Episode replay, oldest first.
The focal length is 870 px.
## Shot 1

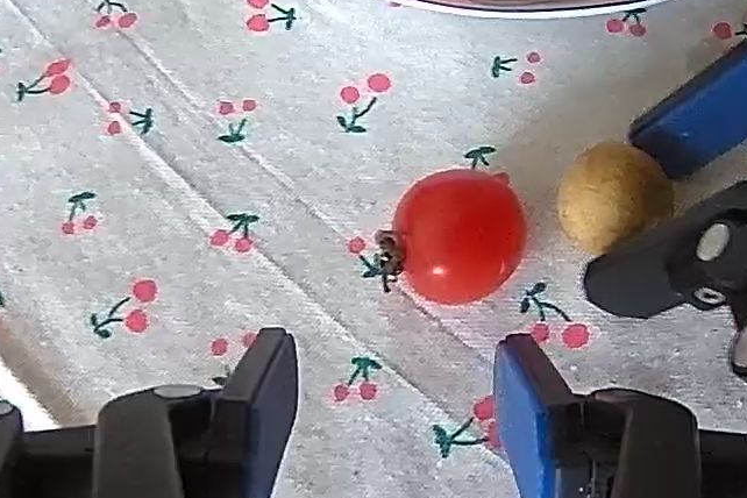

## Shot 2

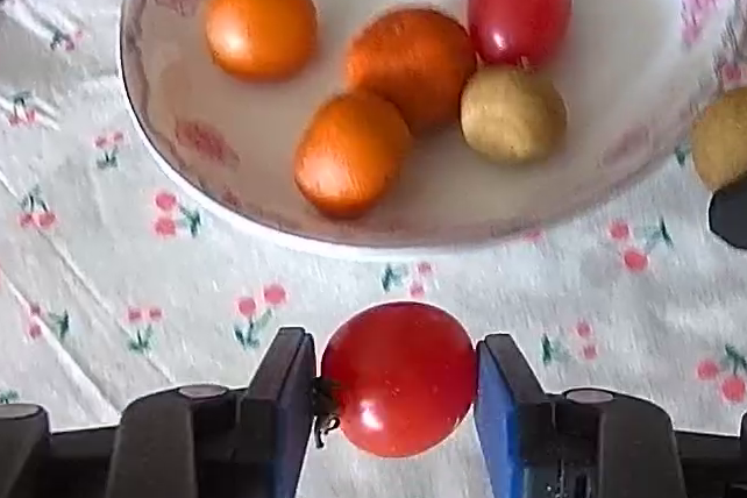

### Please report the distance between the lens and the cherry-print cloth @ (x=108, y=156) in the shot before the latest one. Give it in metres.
Around 0.216 m.

